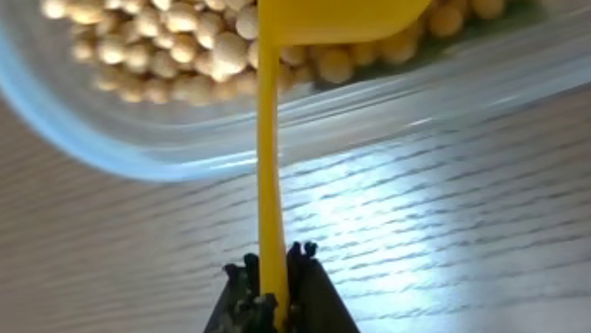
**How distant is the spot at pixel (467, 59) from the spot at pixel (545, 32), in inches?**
0.6 in or so.

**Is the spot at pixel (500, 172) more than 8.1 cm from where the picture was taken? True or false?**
true

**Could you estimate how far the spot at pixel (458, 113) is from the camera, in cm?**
Estimated at 11.0 cm.

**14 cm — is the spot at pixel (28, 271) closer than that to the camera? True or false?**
false

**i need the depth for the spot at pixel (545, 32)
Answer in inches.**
About 4.1 in.

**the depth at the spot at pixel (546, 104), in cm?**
Roughly 17.5 cm from the viewpoint.

